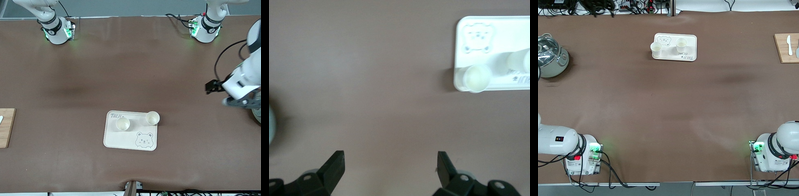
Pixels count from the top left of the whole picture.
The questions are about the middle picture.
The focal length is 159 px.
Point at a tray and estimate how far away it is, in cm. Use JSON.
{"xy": [497, 41], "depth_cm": 48.5}
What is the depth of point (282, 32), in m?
0.452
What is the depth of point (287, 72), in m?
0.477
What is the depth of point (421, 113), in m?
0.527
